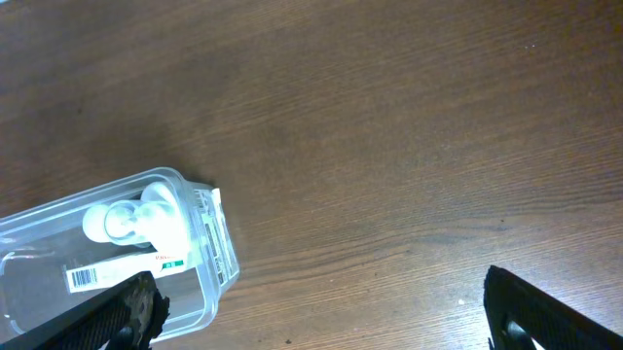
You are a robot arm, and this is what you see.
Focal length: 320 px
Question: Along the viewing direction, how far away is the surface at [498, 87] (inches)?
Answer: The depth of the surface at [498, 87] is 12.7 inches.

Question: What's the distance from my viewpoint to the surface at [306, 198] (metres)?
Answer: The surface at [306, 198] appears at a camera distance of 0.340 metres.

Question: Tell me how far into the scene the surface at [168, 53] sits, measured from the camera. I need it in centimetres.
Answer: The depth of the surface at [168, 53] is 36.7 centimetres.

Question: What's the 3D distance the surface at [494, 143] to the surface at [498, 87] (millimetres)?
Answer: The distance separating the surface at [494, 143] and the surface at [498, 87] is roughly 59 millimetres.

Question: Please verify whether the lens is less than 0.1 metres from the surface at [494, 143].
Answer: nope

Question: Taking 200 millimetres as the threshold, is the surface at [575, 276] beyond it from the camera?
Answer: yep

